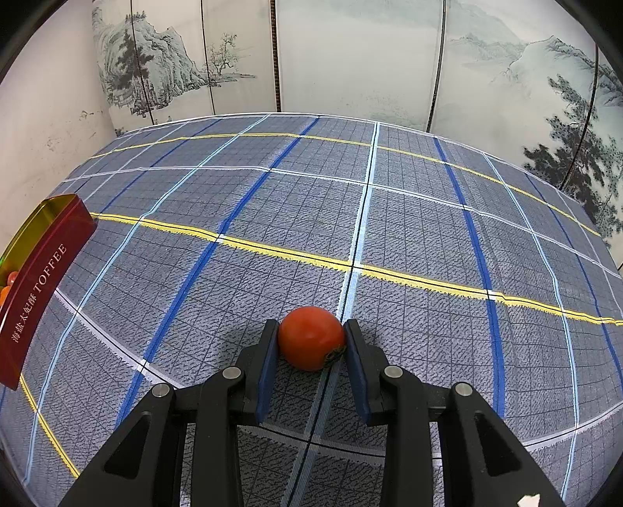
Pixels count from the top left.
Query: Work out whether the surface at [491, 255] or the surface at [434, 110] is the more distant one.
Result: The surface at [434, 110] sits farther back.
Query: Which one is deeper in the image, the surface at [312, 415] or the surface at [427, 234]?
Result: The surface at [427, 234].
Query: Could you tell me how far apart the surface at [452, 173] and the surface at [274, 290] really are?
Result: About 264 mm apart.
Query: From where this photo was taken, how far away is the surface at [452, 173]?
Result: Its depth is about 258 mm.
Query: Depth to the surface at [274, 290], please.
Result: Estimated at 144 mm.
